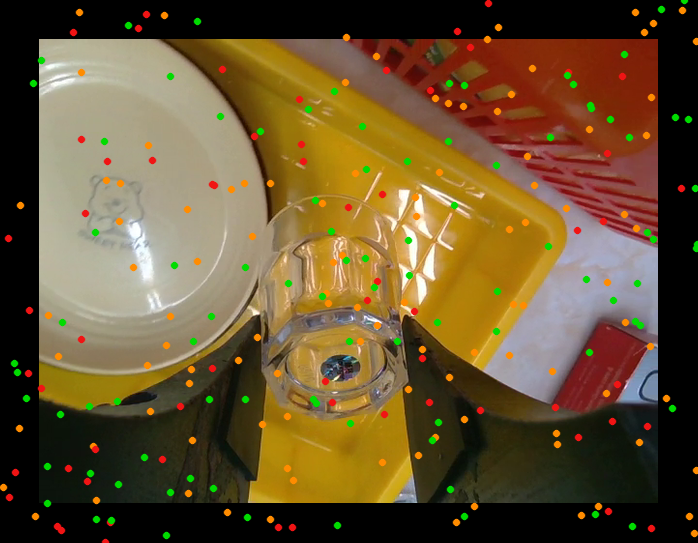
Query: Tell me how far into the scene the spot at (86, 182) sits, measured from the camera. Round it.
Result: Around 23 cm.
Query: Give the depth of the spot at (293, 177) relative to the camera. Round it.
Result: Around 25 cm.
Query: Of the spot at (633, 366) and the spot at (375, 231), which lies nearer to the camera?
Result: The spot at (375, 231) is in front.
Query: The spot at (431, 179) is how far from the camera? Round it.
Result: The depth is 25 cm.
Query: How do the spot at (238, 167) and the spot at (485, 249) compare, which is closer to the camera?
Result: Should be the spot at (238, 167).
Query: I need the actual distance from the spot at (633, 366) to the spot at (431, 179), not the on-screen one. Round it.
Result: Approximately 19 cm.
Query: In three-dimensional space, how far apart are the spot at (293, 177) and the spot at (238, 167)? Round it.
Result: I get 5 cm.
